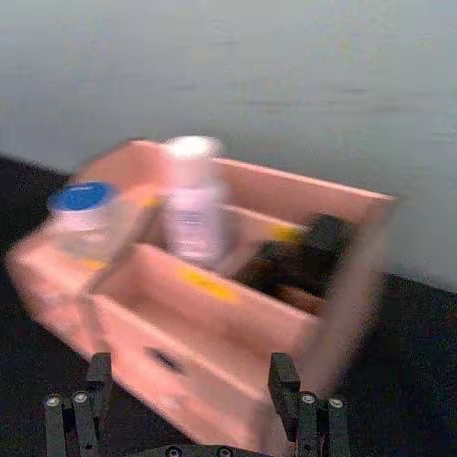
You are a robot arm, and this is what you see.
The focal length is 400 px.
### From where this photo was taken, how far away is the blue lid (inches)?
Around 13.1 inches

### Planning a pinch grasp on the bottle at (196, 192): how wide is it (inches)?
Around 1.7 inches

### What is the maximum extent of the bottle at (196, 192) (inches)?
Around 3.8 inches

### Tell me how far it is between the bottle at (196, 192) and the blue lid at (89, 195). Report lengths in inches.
Around 4.1 inches

